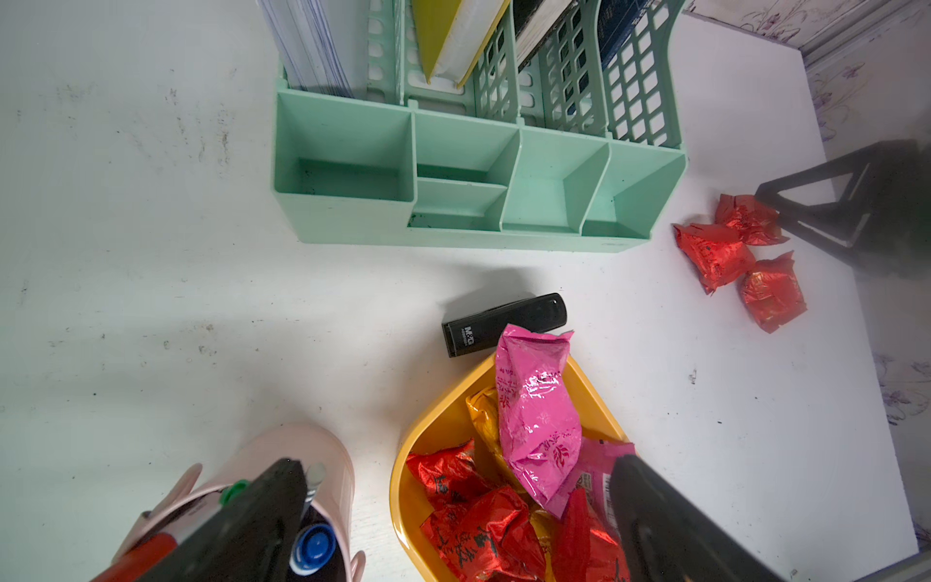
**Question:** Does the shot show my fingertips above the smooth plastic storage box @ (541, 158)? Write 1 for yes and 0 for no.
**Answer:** 0.

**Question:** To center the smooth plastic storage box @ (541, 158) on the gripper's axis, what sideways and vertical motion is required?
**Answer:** It's 0.07 metres to the right and 0.05 metres up.

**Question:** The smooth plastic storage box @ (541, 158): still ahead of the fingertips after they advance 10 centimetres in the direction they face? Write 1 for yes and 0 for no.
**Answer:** 1

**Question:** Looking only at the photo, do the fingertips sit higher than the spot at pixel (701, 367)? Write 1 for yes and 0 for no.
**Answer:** 0.

